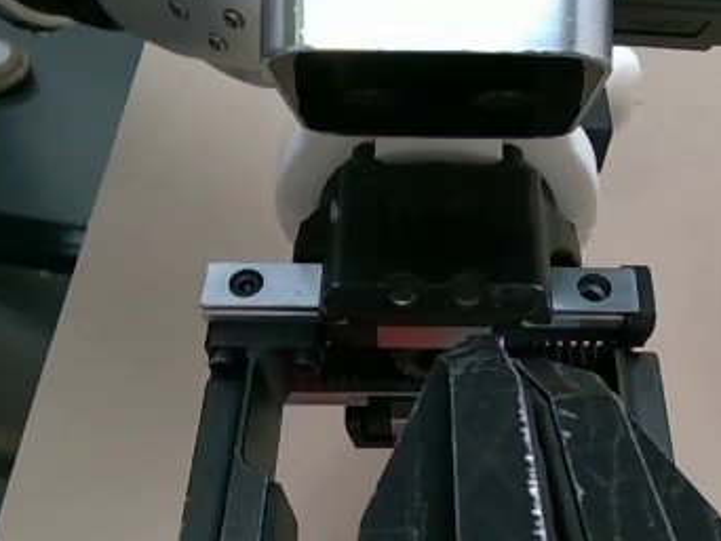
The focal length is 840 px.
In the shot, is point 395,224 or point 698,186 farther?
point 698,186

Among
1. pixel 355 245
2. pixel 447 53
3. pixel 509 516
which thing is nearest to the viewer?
pixel 509 516

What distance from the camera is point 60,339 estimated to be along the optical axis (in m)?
0.29

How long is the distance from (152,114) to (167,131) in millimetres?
10

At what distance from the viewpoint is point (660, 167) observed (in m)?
0.35

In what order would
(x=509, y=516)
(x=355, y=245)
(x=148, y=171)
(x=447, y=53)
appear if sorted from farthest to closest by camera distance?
(x=148, y=171)
(x=355, y=245)
(x=447, y=53)
(x=509, y=516)

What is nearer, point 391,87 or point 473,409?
point 473,409

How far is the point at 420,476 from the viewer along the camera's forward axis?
0.07 metres

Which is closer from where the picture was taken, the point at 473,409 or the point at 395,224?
the point at 473,409

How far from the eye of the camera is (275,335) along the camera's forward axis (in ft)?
0.47

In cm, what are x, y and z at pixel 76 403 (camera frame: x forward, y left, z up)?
(28.6, 9.4, -4.5)

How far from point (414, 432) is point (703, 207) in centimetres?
30.1

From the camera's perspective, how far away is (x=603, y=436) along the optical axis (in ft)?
0.23

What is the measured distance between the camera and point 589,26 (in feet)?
0.31

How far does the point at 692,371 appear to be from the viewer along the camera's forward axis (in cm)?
30.0

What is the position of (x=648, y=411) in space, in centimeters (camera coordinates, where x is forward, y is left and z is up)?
(13.7, -4.9, -2.4)

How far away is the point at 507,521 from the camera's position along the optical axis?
60 mm

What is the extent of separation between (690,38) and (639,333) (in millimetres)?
49

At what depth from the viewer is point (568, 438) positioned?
0.07 meters

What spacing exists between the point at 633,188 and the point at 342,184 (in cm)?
23.1

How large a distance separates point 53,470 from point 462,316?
0.636 ft

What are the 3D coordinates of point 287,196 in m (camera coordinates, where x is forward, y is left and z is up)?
(0.166, 0.014, 0.014)
